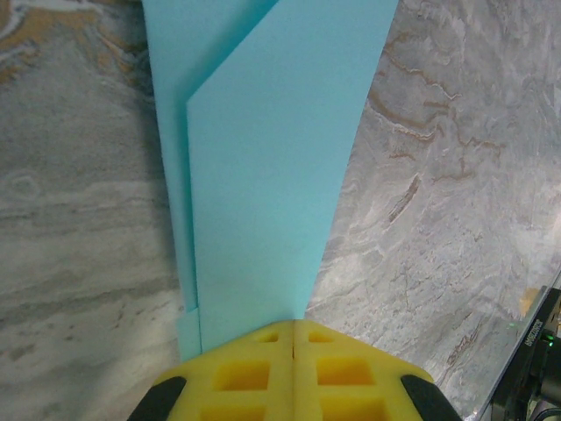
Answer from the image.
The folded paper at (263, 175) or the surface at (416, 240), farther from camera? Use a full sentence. In this photo, of the folded paper at (263, 175) and the surface at (416, 240), the more distant one is the surface at (416, 240).
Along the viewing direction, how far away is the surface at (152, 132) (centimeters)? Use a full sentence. The camera is separated from the surface at (152, 132) by 6.2 centimetres.
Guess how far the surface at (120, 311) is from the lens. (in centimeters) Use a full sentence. The distance between the lens and the surface at (120, 311) is 6.3 centimetres.
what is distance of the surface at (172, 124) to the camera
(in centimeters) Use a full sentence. The distance from the camera to the surface at (172, 124) comes out to 6.2 centimetres.
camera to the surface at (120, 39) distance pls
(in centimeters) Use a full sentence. Seen from the camera, the surface at (120, 39) lies at a depth of 5.6 centimetres.
